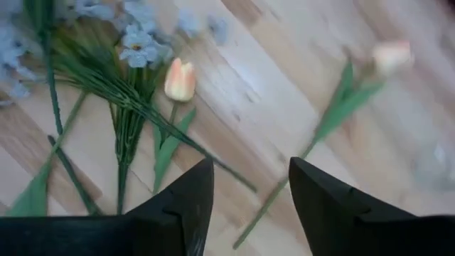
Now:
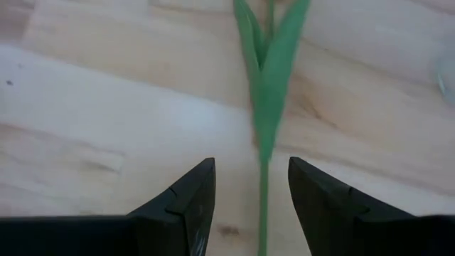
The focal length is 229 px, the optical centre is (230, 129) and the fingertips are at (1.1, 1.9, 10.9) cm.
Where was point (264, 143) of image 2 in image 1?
[319, 134]
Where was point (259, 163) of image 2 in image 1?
[311, 141]
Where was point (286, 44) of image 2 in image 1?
[358, 99]
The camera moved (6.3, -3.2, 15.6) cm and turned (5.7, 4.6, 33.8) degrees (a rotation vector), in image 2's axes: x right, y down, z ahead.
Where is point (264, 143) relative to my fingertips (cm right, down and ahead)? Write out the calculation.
Same point in image 1: (319, 134)
Lens distortion: small
With the camera's turn undone = (319, 134) rotated by (-5.7, -4.6, -33.8) degrees = (294, 111)
Shift in y = 111 - 143 = -32 px
Pixels from centre = 111 - 129 = -18 px
Depth = (focal length × move down - pixels from centre × move ahead) / shift = (229 × (-3.2) - (-18) × 15.6) / (-32) = (-732.8 - (-280.8)) / (-32) = -452 / (-32) = 14.1 cm
Right of the camera = (x - centre x) × depth / focal length = (264 - 230) × 14.1 / 229 = 2.1 cm
Down from the camera = (y - centre y) × depth / focal length = (143 - 129) × 14.1 / 229 = 0.9 cm
From the fingertips = (right, down, depth) - fingertips = (2.1, 0.9, 14.1) - (1.1, 1.9, 10.9) = (1.0, -1.0, 3.2) cm
Between the fingers? no
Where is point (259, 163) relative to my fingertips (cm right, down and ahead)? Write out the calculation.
Same point in image 1: (311, 141)
Lens distortion: small
With the camera's turn undone = (311, 141) rotated by (-5.7, -4.6, -33.8) degrees = (291, 121)
Shift in y = 121 - 163 = -42 px
Pixels from centre = 121 - 129 = -8 px
Depth = (focal length × move down - pixels from centre × move ahead) / shift = (229 × (-3.2) - (-8) × 15.6) / (-42) = (-732.8 - (-124.8)) / (-42) = -608 / (-42) = 14.5 cm
Right of the camera = (x - centre x) × depth / focal length = (259 - 230) × 14.5 / 229 = 1.8 cm
Down from the camera = (y - centre y) × depth / focal length = (163 - 129) × 14.5 / 229 = 2.2 cm
From the fingertips = (right, down, depth) - fingertips = (1.8, 2.2, 14.5) - (1.1, 1.9, 10.9) = (0.7, 0.3, 3.6) cm
Between the fingers? no
